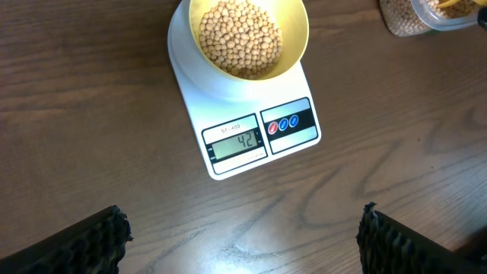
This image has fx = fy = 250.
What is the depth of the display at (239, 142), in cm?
29.1
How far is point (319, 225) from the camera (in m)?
0.326
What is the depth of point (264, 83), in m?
0.241
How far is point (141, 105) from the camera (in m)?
0.286
